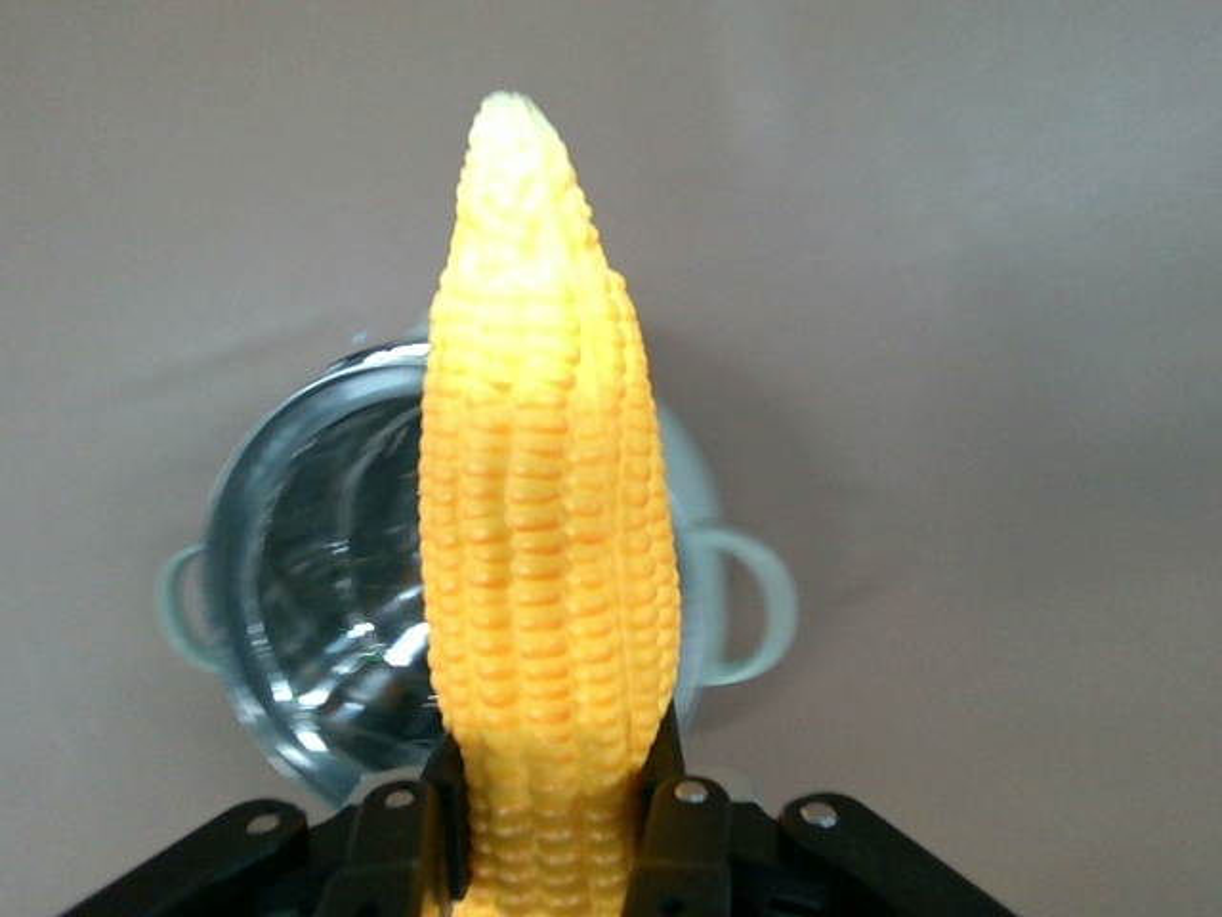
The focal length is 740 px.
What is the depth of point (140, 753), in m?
0.549
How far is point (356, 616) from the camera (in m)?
0.418
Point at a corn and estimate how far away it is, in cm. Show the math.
Location: (545, 511)
Edge pixels: (420, 515), (667, 495)
Apparent size = sqrt((667 - 420)^2 + (515 - 495)^2) = 248 px
Physical size ≈ 4.2 cm
Distance from the camera = focal length * physical size / apparent size = 740 * 4.2 / 248 = 12.5 cm
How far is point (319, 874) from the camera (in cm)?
10.6
